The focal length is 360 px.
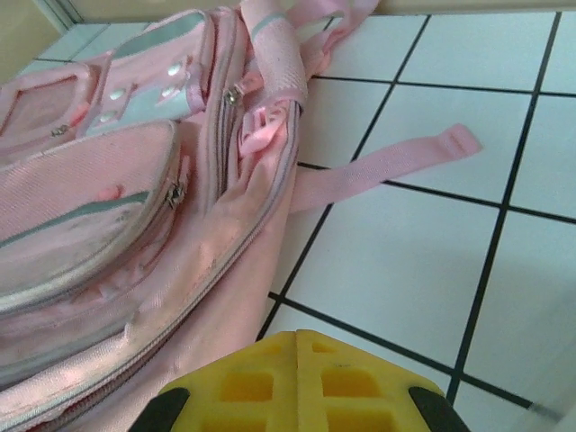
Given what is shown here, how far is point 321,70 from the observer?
1.075ft

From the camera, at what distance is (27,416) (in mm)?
150

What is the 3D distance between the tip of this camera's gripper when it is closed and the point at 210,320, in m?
0.09

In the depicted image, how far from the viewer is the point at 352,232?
8.83 inches

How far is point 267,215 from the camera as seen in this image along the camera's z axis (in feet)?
0.63

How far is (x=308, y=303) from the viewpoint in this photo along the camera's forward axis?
20.7 cm

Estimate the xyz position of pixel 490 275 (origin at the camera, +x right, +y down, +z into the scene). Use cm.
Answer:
(10.6, 2.9, 18.6)

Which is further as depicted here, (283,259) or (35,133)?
(35,133)

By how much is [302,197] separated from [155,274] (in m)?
0.11

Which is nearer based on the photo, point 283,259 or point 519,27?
point 283,259

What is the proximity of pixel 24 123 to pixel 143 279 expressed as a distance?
0.869 ft

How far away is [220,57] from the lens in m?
0.29

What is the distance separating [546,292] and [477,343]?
4.3 cm

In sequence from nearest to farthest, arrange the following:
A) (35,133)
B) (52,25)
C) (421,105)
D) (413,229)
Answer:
(413,229) → (421,105) → (35,133) → (52,25)

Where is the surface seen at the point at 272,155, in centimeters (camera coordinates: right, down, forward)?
(-0.9, -3.8, 21.2)

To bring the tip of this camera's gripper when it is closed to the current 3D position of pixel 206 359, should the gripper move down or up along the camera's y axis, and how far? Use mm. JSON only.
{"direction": "down", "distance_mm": 31}

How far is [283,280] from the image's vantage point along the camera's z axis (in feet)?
0.72

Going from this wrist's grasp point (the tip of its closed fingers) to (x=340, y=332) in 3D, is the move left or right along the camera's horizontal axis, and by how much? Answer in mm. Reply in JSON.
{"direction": "right", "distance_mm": 27}

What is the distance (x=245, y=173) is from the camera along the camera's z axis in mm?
208

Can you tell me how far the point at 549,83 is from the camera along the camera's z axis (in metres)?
0.24

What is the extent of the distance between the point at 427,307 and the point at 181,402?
157 millimetres

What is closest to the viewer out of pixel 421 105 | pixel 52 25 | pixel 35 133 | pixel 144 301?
pixel 144 301

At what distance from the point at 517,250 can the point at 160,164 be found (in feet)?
0.68

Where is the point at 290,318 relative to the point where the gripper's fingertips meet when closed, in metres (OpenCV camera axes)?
(-0.001, 0.022, 0.112)

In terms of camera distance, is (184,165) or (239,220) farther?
(184,165)

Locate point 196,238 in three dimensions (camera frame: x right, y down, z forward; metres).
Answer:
(-0.046, 0.010, 0.179)

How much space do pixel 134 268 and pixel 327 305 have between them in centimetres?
10.7
